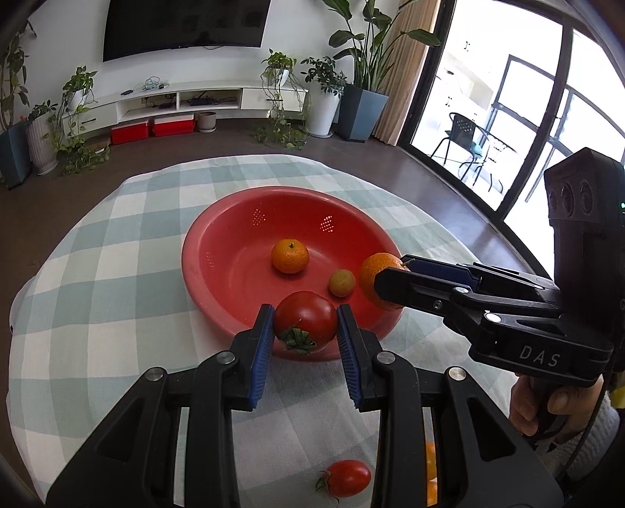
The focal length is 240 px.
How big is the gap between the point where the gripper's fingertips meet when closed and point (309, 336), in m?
0.029

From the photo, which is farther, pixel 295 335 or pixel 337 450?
pixel 337 450

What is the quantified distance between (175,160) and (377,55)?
1841 mm

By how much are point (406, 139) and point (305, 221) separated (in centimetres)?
264.9

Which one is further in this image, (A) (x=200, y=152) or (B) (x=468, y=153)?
(B) (x=468, y=153)

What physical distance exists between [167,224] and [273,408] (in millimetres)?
238

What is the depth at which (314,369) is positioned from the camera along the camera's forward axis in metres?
0.182

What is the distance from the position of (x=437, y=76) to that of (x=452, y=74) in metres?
0.439

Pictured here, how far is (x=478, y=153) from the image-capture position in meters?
1.964

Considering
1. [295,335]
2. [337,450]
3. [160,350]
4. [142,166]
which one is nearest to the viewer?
[295,335]

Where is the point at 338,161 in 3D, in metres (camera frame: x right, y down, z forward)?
(0.251, -0.667, 1.706)

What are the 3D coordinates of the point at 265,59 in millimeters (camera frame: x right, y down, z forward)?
(-338, -1623, 1554)

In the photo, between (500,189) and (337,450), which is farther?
(500,189)

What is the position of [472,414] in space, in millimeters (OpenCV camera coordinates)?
(52, 51, 48)

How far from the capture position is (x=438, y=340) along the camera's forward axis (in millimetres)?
221

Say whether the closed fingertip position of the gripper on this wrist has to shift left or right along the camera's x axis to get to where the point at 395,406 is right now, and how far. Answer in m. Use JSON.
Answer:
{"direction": "right", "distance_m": 0.026}

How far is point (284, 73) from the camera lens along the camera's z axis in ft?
4.822

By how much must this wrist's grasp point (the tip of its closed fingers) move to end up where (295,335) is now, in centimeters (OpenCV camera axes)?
(-0.4, 0.3, -2.9)

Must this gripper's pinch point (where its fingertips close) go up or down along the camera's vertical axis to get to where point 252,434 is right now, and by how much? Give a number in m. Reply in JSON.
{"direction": "down", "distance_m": 0.099}

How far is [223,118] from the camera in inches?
74.66

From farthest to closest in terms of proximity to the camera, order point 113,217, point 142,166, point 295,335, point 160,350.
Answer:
1. point 142,166
2. point 113,217
3. point 160,350
4. point 295,335

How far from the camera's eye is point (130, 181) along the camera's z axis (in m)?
0.319

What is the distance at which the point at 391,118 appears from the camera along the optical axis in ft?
6.961

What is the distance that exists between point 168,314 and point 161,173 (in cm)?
27.5

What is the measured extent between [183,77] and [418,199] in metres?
2.112

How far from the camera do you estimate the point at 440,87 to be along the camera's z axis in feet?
6.485

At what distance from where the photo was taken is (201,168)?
371 millimetres
